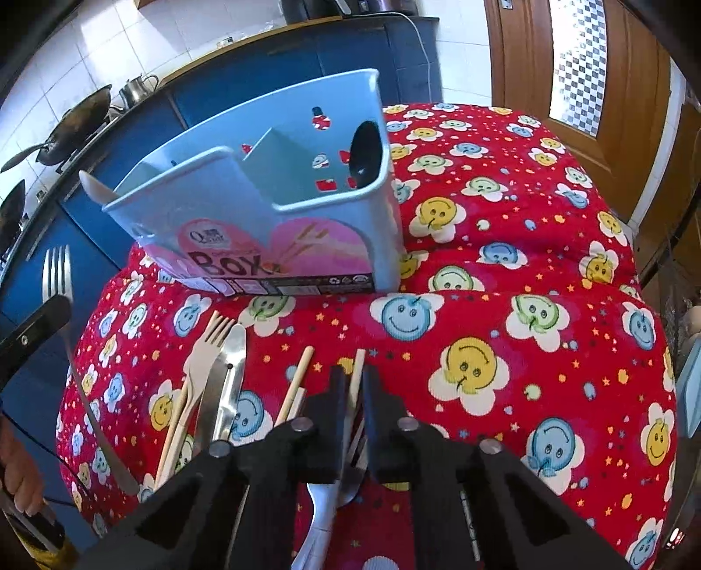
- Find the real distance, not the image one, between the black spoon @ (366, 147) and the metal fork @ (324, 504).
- 0.172 meters
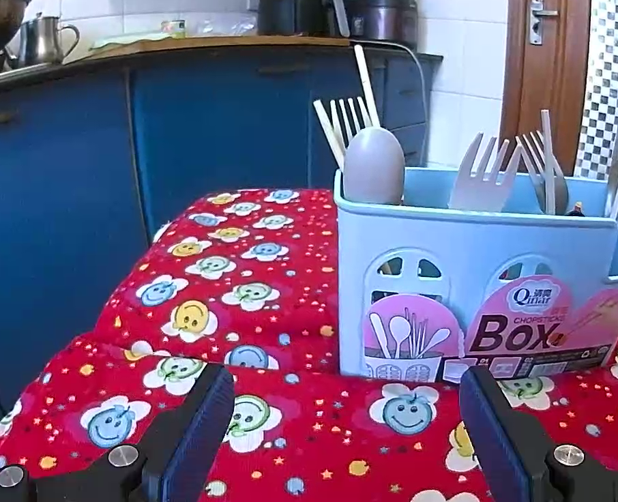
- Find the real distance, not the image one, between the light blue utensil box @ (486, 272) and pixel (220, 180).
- 0.706 meters
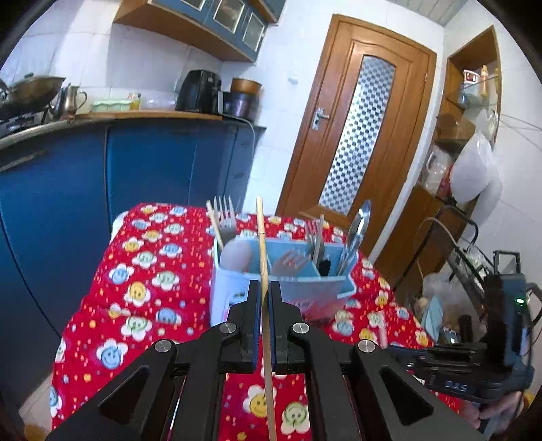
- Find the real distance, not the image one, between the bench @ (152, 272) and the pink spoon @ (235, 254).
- 0.188 meters
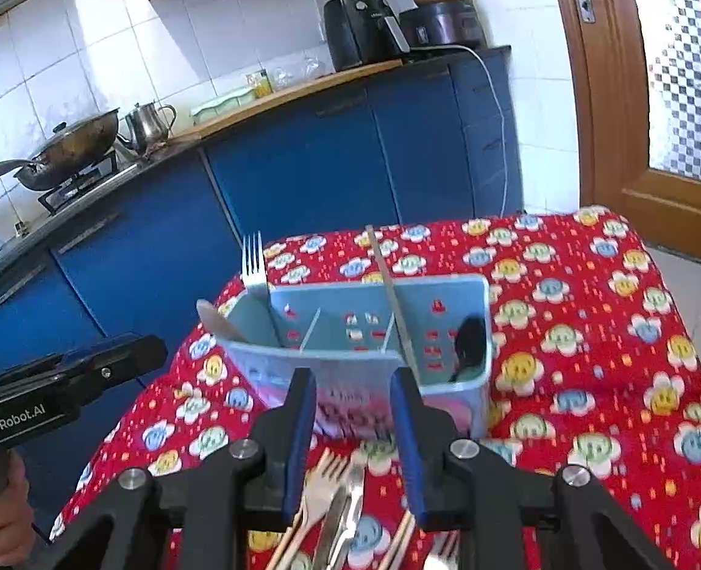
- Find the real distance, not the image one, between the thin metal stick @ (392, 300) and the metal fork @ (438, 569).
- 0.180 meters
